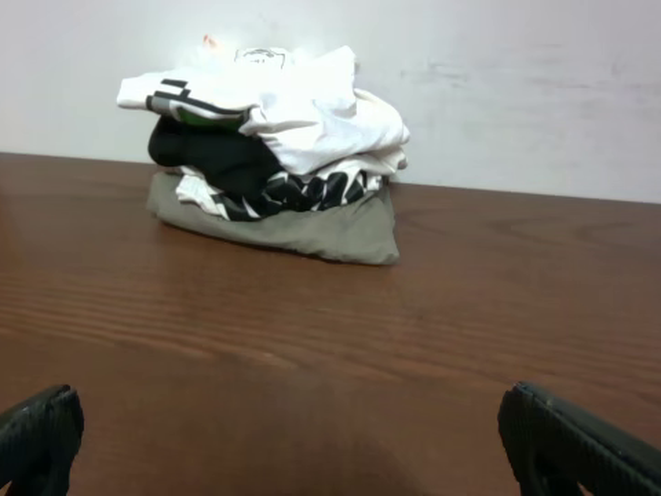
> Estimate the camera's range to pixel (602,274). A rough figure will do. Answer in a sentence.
Pixel (602,274) appears at a camera distance of 46cm.
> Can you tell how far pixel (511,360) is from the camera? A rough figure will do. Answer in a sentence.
Seen from the camera, pixel (511,360) lies at a depth of 35cm.
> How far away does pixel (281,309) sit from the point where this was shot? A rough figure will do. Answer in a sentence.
Seen from the camera, pixel (281,309) lies at a depth of 37cm.
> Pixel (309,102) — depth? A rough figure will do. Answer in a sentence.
Pixel (309,102) sits 42cm from the camera.
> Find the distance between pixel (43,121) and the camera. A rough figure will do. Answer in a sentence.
Judging by eye, pixel (43,121) is 59cm from the camera.
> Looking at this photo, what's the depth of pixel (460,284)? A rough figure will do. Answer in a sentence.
Pixel (460,284) sits 42cm from the camera.
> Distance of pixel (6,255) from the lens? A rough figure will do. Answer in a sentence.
From the lens, pixel (6,255) is about 40cm away.
